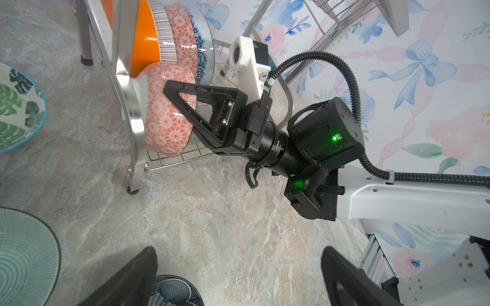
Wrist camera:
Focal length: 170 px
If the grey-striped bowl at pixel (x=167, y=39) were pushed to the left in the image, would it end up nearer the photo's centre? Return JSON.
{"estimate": "no"}
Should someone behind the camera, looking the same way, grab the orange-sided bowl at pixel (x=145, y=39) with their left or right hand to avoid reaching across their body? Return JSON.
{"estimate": "left"}
